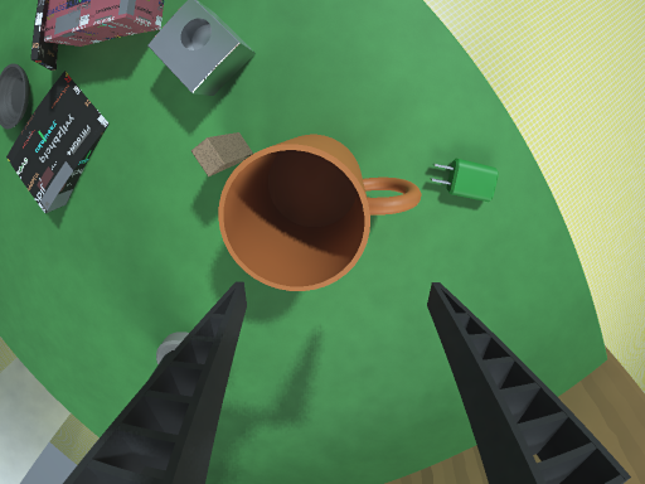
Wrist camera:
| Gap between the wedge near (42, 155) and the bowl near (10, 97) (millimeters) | 15 |
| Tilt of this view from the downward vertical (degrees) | 22 |
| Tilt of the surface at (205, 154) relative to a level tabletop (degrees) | 0 |
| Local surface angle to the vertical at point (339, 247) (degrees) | 0 |
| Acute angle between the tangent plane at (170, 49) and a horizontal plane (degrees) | 0 |
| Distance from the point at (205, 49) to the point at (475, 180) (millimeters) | 235 |
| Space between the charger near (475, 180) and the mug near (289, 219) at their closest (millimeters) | 36 |
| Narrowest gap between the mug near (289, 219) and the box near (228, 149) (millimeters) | 16 |
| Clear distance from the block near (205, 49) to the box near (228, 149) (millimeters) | 41 |
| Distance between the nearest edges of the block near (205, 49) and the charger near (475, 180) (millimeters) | 175 |
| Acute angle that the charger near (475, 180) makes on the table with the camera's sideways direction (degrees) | 7 |
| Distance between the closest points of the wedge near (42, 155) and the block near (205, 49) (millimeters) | 98 |
